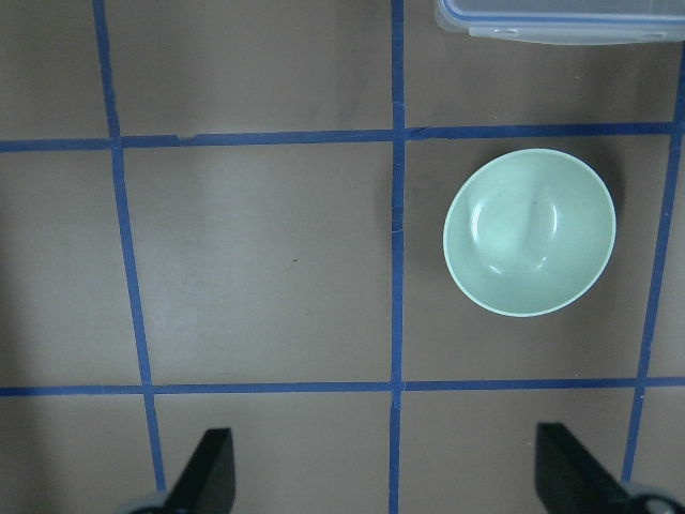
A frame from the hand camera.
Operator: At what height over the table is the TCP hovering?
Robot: around 300 mm
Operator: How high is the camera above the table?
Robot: around 440 mm
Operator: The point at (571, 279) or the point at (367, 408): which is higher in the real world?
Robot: the point at (571, 279)
